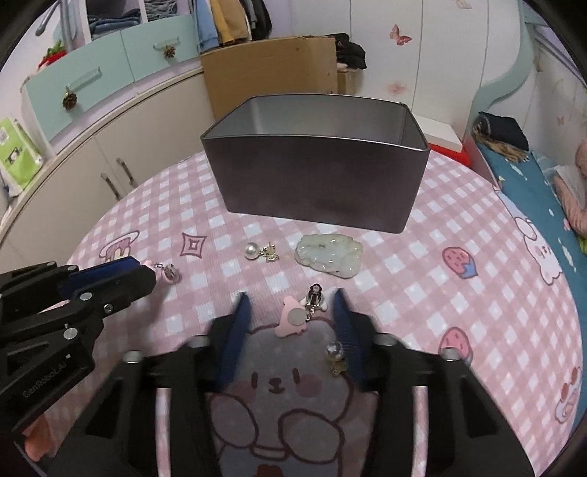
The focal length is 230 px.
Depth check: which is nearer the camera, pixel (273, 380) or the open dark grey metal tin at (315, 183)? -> Closer: pixel (273, 380)
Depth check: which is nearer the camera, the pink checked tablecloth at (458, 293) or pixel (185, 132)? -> Closer: the pink checked tablecloth at (458, 293)
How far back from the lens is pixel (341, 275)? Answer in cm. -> 13.4cm.
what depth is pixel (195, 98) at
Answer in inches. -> 27.4in from the camera.
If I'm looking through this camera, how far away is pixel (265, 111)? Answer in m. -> The depth is 0.189m.
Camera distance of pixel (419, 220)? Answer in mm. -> That's 157mm.
